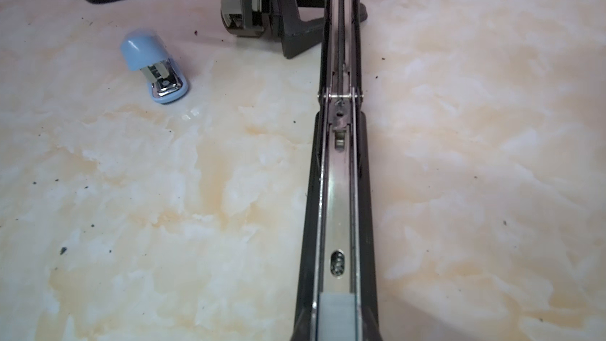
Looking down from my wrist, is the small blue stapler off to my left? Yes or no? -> Yes.
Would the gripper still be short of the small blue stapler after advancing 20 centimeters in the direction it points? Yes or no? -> No.
